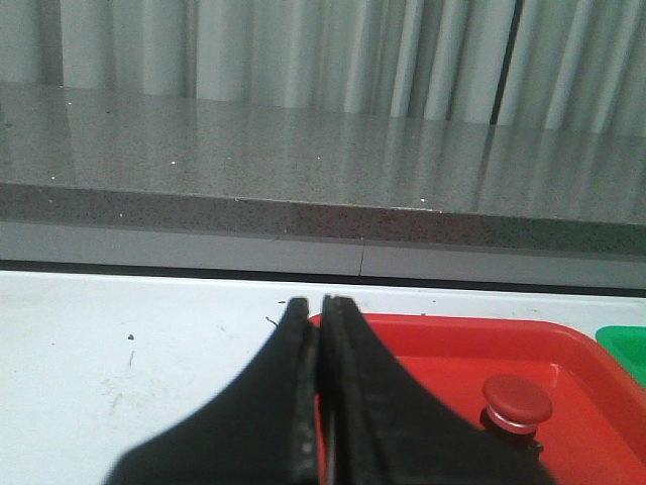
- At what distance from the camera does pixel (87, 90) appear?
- It's roughly 105.8 centimeters from the lens.
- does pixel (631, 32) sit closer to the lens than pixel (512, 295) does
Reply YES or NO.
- NO
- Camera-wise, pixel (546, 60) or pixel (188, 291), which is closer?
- Pixel (188, 291) is in front.
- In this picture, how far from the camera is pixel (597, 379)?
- The depth is 40.8 centimeters.
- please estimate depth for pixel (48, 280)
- 51.5 centimeters or so.
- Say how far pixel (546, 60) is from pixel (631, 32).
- Best guess: 19.6 centimeters.
